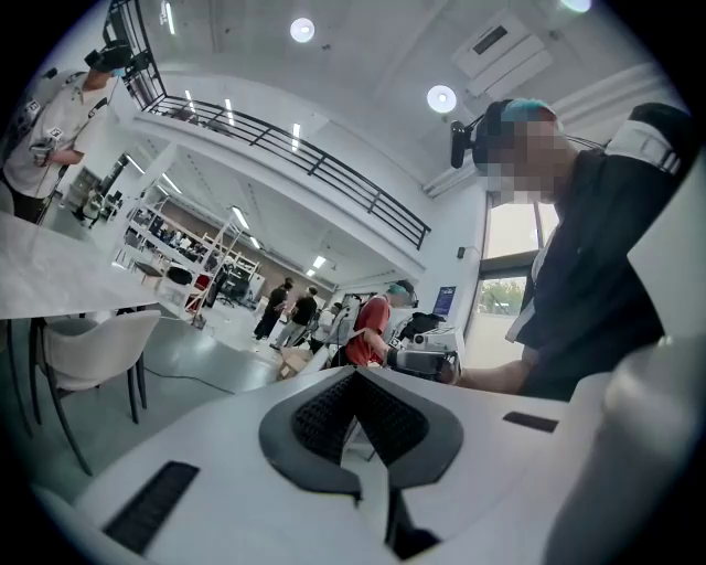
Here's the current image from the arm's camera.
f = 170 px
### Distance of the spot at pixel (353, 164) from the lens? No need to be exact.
Looks like 309 cm.

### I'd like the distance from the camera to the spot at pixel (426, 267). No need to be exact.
The camera is 306 cm from the spot at pixel (426, 267).

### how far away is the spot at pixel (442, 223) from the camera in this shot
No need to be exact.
Roughly 318 cm from the viewpoint.

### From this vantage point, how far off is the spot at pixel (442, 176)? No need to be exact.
About 304 cm.

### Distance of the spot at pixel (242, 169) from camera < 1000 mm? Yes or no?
No.

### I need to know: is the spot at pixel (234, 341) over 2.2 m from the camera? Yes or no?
Yes.

